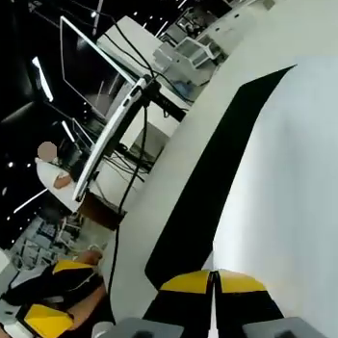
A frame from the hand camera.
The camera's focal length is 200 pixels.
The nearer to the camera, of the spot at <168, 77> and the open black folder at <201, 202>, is the open black folder at <201, 202>.
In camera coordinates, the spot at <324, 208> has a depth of 9.4 centimetres.
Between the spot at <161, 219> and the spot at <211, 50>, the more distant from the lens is the spot at <211, 50>.
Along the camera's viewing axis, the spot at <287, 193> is 12.6 centimetres out.
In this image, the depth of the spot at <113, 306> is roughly 25.5 centimetres.
